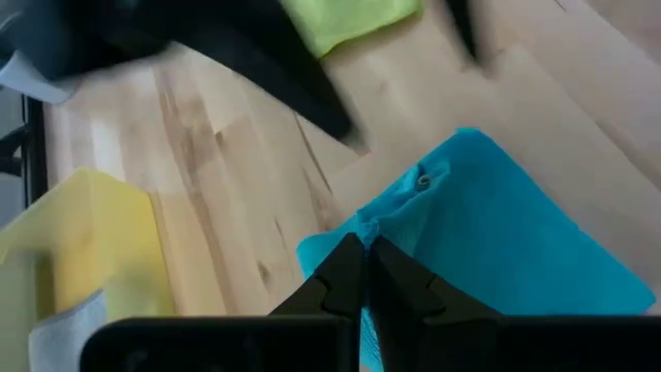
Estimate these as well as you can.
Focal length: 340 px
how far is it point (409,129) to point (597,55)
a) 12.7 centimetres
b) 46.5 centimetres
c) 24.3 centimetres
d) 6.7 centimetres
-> a
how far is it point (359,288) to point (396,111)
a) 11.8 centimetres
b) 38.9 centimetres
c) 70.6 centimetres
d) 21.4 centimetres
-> d
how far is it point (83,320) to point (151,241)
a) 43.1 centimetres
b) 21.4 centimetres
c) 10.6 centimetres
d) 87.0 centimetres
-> c
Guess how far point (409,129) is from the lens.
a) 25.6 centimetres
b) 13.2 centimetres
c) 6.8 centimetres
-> a
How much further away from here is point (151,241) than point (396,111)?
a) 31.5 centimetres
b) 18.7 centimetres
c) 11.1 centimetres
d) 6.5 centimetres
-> d
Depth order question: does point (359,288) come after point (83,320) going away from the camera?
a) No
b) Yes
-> a
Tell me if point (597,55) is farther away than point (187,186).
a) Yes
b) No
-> b
